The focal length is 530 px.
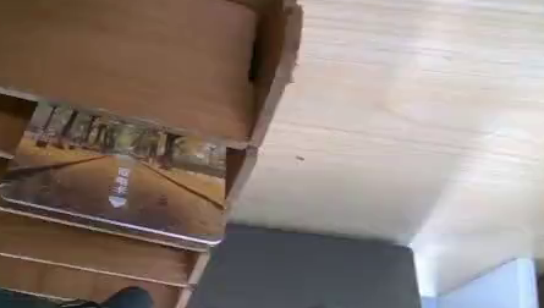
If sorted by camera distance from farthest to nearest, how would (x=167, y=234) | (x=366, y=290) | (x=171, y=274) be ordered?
(x=366, y=290) → (x=171, y=274) → (x=167, y=234)

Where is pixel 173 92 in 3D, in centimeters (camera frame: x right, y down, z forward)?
(-2.9, -1.8, 15.3)

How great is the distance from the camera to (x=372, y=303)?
42.6 cm

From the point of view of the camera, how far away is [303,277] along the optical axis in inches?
17.24

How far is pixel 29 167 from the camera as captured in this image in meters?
0.122

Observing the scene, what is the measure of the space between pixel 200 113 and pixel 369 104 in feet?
0.496

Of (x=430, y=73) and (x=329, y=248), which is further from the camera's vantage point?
(x=329, y=248)

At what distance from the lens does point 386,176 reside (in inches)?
14.36

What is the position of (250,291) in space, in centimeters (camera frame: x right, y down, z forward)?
(-1.7, 11.1, 42.0)

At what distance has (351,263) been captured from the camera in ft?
1.492

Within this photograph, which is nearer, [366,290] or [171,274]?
[171,274]

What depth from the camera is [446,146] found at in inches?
12.69

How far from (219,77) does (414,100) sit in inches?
5.81

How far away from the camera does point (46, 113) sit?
0.459 ft

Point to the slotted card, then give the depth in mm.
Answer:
(117,183), 129 mm

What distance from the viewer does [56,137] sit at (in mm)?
134

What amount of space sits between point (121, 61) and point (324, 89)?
141 millimetres

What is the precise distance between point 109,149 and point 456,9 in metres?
0.148
